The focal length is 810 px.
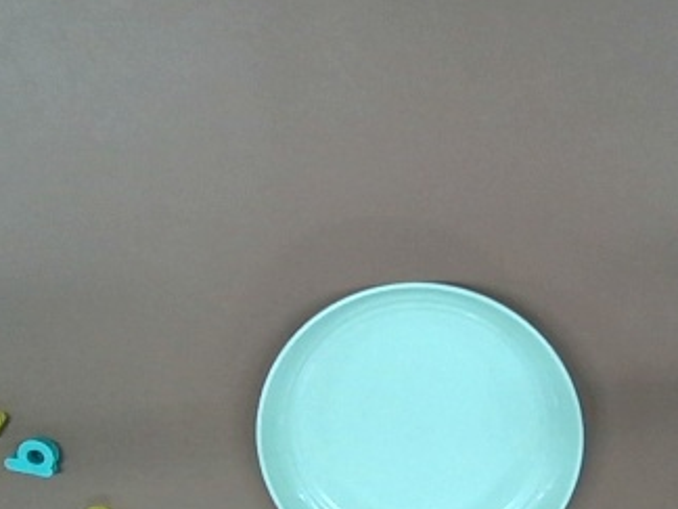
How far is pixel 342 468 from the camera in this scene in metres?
0.516

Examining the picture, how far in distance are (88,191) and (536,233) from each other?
0.271m

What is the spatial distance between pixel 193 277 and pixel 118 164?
0.080 metres

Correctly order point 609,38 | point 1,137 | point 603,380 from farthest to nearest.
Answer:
point 1,137, point 603,380, point 609,38

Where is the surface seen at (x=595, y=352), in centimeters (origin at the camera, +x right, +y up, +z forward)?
(15.8, -6.0, 48.2)

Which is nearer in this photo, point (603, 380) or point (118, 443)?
point (603, 380)

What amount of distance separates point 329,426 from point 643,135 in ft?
0.853

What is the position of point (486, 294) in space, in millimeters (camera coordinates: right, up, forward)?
(90, -24, 488)

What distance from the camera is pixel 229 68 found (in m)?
0.489

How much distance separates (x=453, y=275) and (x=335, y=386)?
10.2 centimetres

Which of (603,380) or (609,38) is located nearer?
(609,38)

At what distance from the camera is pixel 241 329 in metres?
0.515

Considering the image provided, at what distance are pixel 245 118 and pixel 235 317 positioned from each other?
121mm

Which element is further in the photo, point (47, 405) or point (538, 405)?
point (47, 405)

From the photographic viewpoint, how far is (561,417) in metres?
0.481

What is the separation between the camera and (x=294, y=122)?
19.21 inches

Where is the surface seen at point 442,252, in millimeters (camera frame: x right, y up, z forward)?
(63, 1, 487)

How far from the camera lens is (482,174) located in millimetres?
476

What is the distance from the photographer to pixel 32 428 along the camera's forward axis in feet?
1.802

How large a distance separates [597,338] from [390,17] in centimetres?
22.4

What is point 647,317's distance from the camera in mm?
473

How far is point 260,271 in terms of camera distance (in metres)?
0.507

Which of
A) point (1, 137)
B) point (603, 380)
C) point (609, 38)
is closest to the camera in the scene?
point (609, 38)
